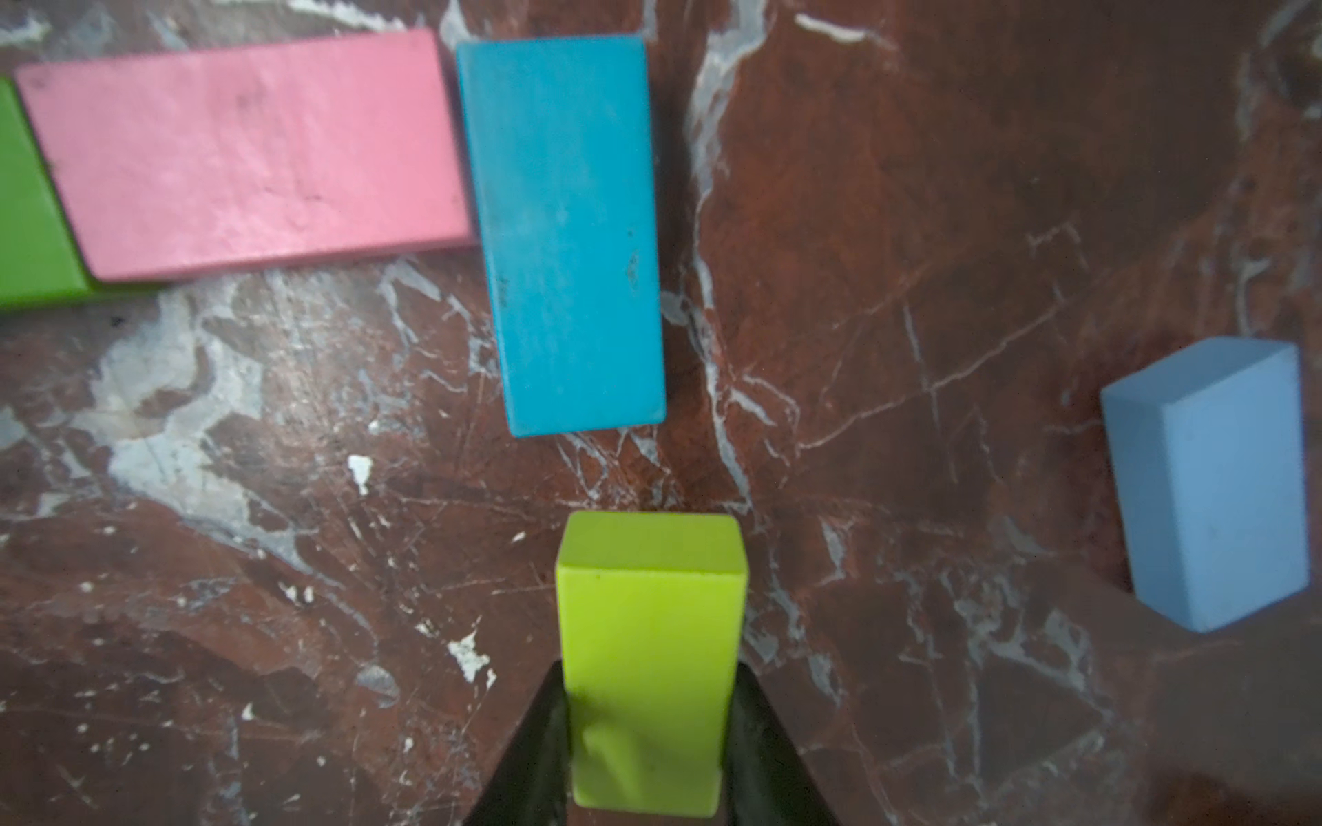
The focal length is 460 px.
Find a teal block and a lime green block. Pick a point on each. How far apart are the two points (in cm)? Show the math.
Teal block: pixel (565, 230), depth ~ 7.8 cm
Lime green block: pixel (648, 642), depth ~ 7.7 cm
Difference in the image plane ~ 6.6 cm
Depth difference = 7.8 - 7.7 = 0.1 cm
Straight-line distance = sqrt(difference in the image plane**2 + depth difference**2) = sqrt(6.6**2 + 0.1**2) = 6.6 cm
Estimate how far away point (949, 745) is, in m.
0.135
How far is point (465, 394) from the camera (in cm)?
9.8
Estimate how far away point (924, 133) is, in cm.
9.3
